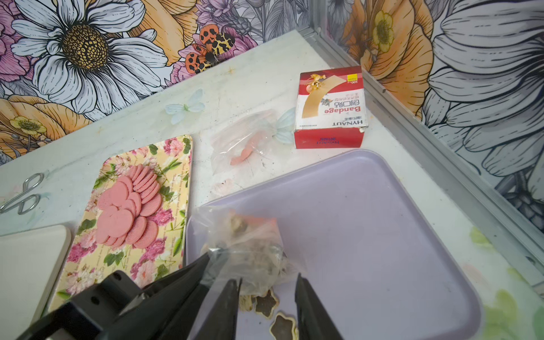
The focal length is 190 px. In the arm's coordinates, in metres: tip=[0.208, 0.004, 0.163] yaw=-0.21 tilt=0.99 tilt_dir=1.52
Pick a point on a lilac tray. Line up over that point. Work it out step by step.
Lilac tray: pixel (383, 235)
Going straight down, the gripper lands at: (297, 289)
Gap right in the image ≈ 0.110 m
Gap up in the image ≈ 0.057 m
Image right, in the arm's axes = (cos(yaw), sin(yaw)) = (cos(-0.21), sin(-0.21)) = (0.978, -0.208)
Image up, in the arm's axes = (-sin(yaw), cos(yaw)) = (0.208, 0.978)
Move = gap right × image right + gap up × image up = 0.110 × (0.978, -0.208) + 0.057 × (0.208, 0.978) = (0.119, 0.033) m
New position = tip + move = (0.208, 0.004) + (0.119, 0.033) = (0.327, 0.037) m
Distance to move = √(0.119² + 0.033²) = 0.123 m
Lined up before the move (within 0.02 m)? 0.123 ≥ 0.02, so no
